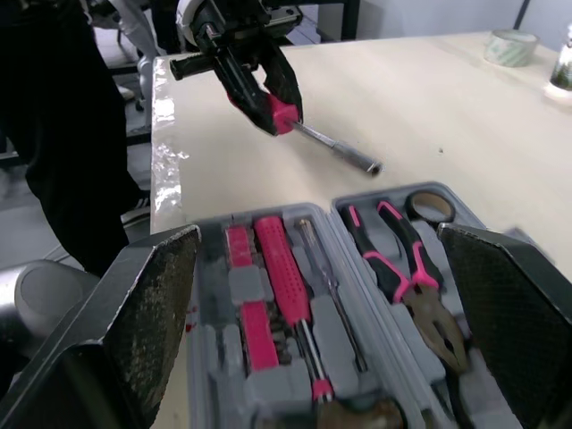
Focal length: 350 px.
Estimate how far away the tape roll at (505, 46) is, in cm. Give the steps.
Actual size ≈ 7.5 cm
Edges: (487, 42), (532, 53)
Size in the image = √((532 - 487)² + (53 - 42)²) = 46 px
Distance from the camera = focal length × actual size / size in the image = 350 × 7.5 / 46 = 57.1 cm
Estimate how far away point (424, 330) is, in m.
0.221
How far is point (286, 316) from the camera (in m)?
0.230
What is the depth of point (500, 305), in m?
0.073
